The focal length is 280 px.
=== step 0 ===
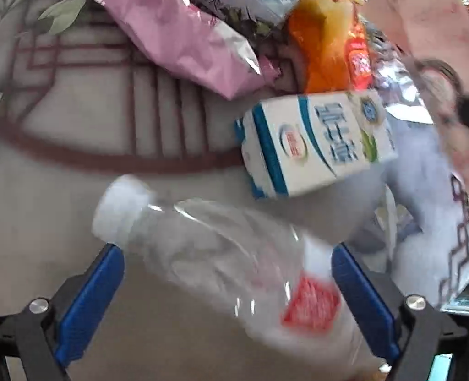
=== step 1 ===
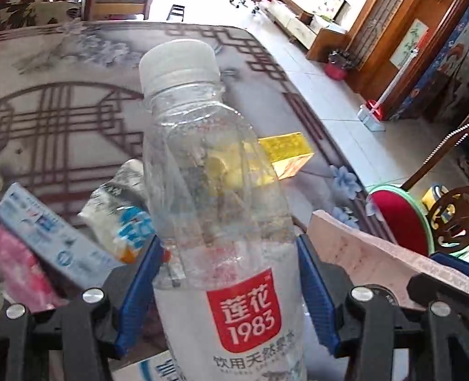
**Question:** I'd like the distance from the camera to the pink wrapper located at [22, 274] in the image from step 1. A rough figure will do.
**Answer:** 18 cm

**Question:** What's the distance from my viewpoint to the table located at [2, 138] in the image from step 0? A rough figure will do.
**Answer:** 12 cm

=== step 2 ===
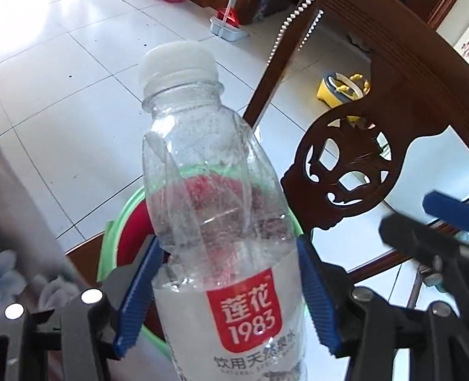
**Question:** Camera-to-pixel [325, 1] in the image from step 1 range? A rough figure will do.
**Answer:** 248 cm

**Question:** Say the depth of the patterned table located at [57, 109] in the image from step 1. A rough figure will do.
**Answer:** 34 cm

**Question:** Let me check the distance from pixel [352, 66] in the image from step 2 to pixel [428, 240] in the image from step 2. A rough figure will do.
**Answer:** 256 cm

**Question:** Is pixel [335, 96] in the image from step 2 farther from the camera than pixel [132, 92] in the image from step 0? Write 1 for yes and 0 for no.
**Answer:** 1

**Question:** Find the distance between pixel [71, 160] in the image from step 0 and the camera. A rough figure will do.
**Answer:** 13 cm

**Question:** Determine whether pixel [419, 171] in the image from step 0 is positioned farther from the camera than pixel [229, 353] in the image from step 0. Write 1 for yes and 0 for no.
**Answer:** 1

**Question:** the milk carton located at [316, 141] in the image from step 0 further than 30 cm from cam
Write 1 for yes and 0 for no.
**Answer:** 0

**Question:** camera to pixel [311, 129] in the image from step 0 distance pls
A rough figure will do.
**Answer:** 15 cm

